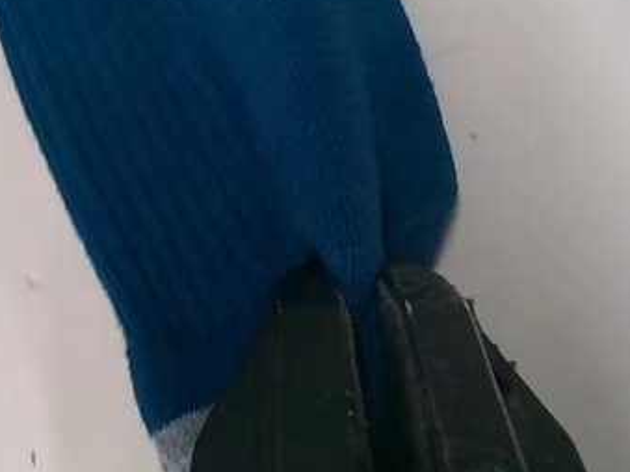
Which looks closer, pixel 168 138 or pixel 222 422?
pixel 222 422

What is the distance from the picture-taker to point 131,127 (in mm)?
116

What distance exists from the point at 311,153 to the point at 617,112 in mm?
45

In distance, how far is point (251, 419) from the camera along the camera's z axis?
66mm

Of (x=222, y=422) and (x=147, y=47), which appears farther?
(x=147, y=47)

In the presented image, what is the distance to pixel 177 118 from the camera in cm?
11.4

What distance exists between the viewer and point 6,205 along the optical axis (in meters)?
0.143

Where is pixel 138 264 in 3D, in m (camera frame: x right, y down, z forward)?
(-0.026, 0.004, 0.108)

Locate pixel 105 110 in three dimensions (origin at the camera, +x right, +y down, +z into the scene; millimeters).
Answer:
(-35, -21, 119)

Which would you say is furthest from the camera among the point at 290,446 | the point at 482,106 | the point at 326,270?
the point at 482,106

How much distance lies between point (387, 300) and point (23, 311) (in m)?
0.080

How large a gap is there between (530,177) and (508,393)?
45mm

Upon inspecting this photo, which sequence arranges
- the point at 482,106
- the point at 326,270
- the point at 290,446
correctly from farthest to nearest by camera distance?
1. the point at 482,106
2. the point at 326,270
3. the point at 290,446

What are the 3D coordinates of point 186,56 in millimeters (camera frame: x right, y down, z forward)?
(-21, -29, 118)

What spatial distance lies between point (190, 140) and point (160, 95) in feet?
0.036

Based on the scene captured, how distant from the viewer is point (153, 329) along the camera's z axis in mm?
105

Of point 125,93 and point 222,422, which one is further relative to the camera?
point 125,93

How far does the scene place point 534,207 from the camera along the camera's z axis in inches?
4.14

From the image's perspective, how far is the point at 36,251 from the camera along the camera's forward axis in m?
0.135

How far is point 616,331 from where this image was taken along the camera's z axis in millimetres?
97

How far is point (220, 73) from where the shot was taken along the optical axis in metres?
0.114

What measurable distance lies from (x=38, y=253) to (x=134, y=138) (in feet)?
0.116

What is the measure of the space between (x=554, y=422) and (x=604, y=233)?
0.134ft
